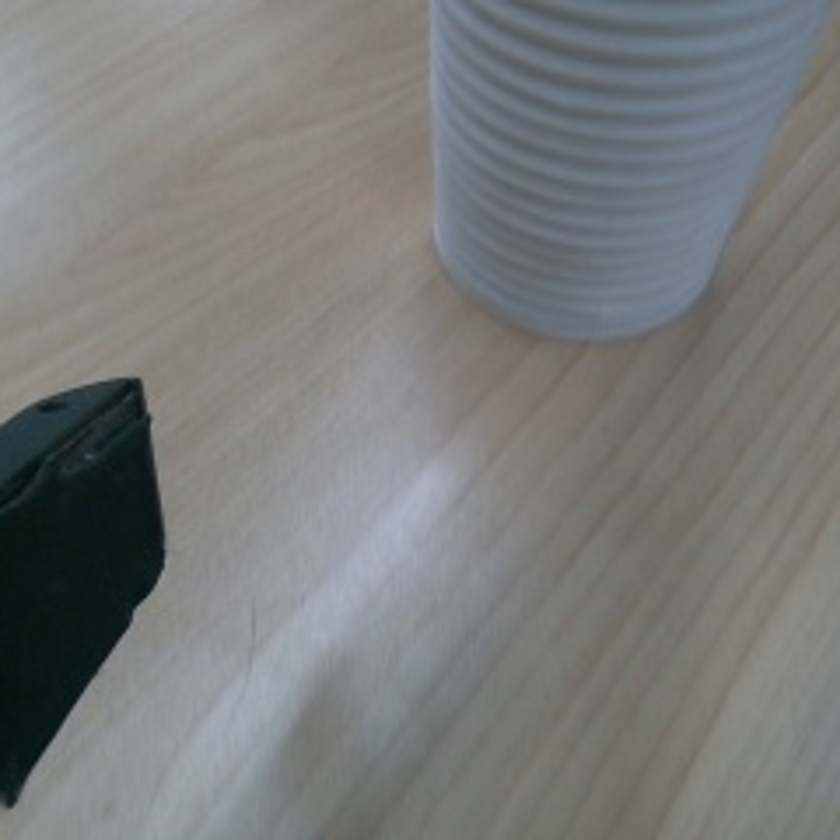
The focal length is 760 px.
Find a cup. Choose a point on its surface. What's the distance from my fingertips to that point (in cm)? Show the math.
Where the fingertips would meet: pixel (533, 433), depth: about 11.2 cm
Cup: pixel (610, 103), depth: about 12.4 cm
Forward = object depth - fingertip depth = 12.4 - 11.2 = 1.2 cm
Right of the fingertips: about 1.4 cm
Down from the fingertips: about -5.4 cm
Straight-line distance = sqrt(forward^2 + right^2 + down^2) = sqrt(1.2^2 + 1.4^2 + (-5.4)^2) = 5.7 cm
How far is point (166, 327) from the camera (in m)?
0.182
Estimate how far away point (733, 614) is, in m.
0.150
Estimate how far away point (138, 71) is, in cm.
22.7
